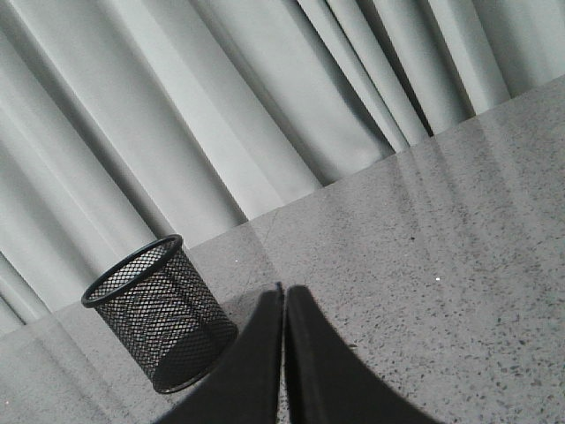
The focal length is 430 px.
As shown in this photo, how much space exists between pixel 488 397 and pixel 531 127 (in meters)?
0.332

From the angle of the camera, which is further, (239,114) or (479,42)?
(239,114)

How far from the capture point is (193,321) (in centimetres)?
34.8

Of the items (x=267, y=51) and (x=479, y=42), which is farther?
(x=267, y=51)

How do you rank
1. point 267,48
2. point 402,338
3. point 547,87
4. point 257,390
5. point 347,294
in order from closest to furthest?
1. point 257,390
2. point 402,338
3. point 347,294
4. point 547,87
5. point 267,48

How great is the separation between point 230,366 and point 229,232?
60.0 cm

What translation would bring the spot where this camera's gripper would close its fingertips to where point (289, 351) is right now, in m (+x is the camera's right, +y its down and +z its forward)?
(0.000, 0.000, -0.025)

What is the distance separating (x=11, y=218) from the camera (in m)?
0.726

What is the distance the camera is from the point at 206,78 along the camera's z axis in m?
0.589

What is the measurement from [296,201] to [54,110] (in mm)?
391

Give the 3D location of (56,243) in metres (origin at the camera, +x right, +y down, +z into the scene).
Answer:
(-0.395, 0.070, 0.752)

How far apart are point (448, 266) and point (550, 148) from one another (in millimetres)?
167

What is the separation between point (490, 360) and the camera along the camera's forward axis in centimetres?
21.7

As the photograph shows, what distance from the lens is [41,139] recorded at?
0.652 meters

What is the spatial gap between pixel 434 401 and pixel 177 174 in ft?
1.740

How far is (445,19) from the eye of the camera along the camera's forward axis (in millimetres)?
517

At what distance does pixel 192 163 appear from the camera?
669mm

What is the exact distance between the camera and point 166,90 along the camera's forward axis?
0.625 meters

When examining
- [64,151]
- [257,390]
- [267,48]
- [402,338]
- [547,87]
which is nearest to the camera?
[257,390]

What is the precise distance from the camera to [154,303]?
13.02 inches

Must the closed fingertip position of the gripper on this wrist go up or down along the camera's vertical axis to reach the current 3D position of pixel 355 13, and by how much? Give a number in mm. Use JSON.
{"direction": "up", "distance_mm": 263}

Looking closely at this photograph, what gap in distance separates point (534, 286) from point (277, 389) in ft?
0.743

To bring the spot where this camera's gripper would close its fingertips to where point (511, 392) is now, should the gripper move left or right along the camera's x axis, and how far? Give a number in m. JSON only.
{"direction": "right", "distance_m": 0.101}

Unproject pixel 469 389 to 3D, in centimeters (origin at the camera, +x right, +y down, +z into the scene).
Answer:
(8.8, 8.9, 20.8)

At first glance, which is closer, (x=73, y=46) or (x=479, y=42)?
(x=479, y=42)

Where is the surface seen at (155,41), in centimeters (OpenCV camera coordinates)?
(-17.4, -21.6, 58.2)

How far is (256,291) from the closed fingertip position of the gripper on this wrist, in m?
0.324
